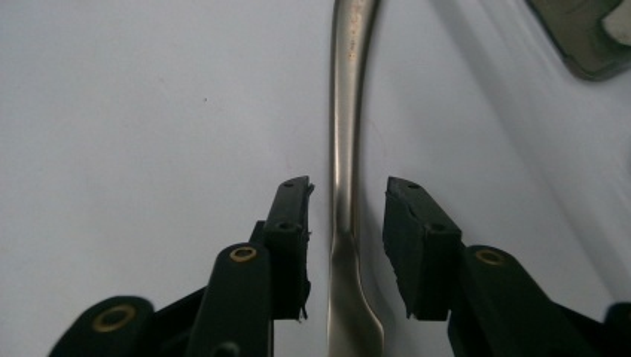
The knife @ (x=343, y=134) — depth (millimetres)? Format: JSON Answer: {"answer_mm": 128}
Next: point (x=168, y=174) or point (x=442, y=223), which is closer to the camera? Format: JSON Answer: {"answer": "point (x=442, y=223)"}
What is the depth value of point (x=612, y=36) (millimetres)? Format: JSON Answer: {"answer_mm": 100}
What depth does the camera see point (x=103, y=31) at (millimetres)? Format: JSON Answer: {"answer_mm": 143}
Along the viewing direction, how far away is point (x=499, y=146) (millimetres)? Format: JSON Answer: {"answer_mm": 123}
